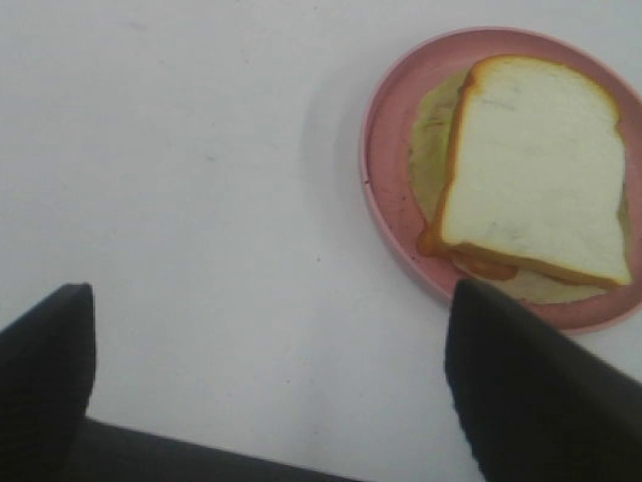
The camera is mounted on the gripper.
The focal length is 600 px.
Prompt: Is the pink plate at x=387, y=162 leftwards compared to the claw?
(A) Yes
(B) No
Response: B

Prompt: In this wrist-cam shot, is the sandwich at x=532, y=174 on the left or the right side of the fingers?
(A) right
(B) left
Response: A

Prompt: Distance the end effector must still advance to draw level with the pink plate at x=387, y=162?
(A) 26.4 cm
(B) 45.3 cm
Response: A

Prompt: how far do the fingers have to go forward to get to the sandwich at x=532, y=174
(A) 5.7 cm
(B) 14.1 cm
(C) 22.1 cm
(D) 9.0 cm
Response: C

